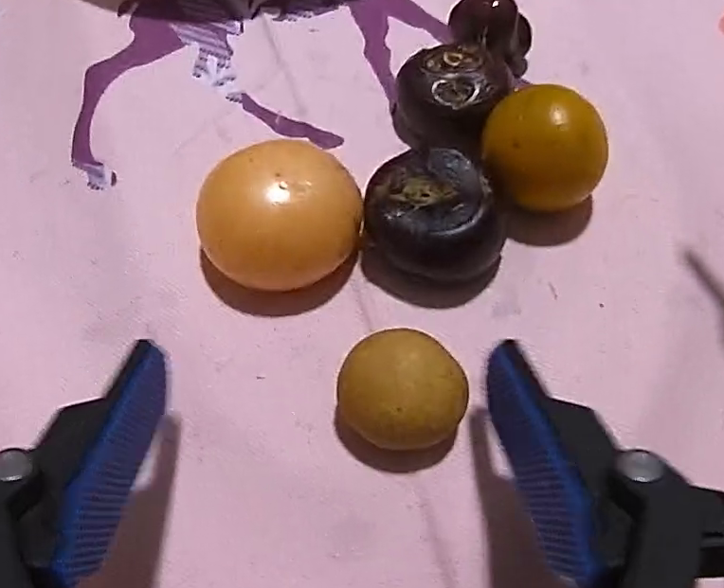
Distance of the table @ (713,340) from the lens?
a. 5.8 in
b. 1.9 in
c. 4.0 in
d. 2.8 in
a
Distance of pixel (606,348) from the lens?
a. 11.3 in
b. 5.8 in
b
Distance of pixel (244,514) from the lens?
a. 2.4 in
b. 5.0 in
b
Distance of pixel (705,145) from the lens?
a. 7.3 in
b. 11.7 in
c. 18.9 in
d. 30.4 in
a
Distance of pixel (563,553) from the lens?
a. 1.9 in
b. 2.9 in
b
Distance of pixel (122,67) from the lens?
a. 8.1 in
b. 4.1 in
a
